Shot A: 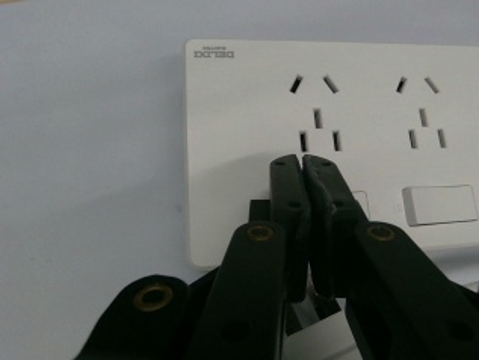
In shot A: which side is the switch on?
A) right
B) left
A)
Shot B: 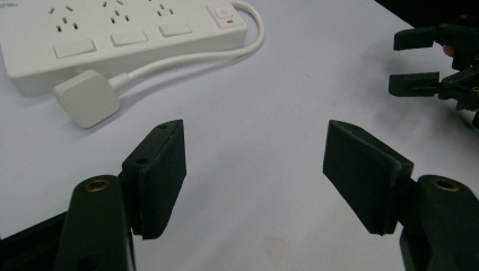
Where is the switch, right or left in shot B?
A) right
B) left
B)
